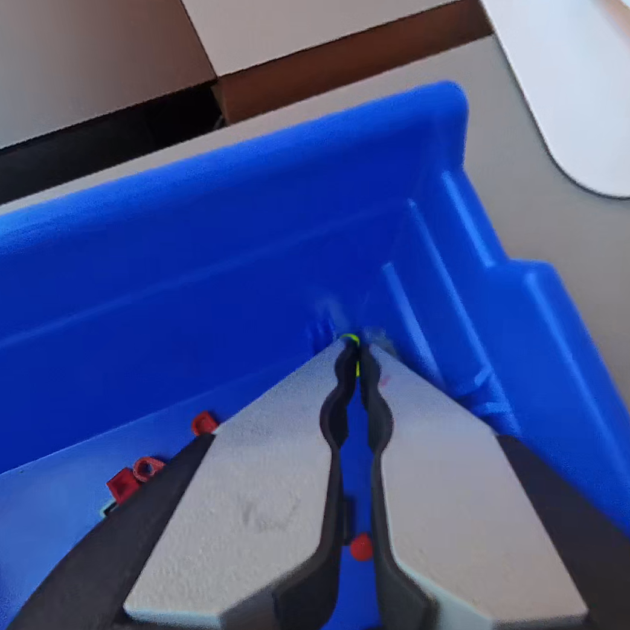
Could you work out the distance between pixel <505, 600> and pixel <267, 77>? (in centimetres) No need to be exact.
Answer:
21 centimetres.
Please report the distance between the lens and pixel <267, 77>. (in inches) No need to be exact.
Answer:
8 inches.
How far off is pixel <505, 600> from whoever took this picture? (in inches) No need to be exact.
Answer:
2 inches.
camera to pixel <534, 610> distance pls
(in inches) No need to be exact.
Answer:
2 inches.
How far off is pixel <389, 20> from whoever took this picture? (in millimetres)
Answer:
220 millimetres.
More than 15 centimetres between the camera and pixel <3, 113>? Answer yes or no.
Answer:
Yes.
